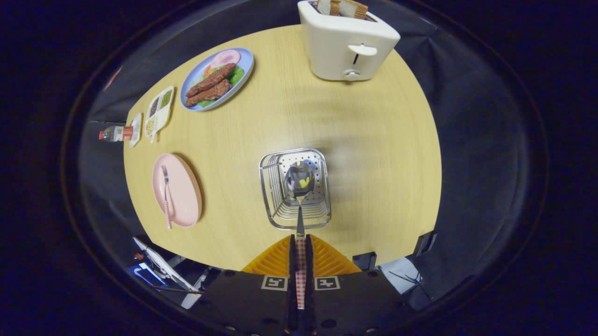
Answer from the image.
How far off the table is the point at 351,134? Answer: 0.0 cm
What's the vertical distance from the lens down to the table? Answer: 25.9 cm
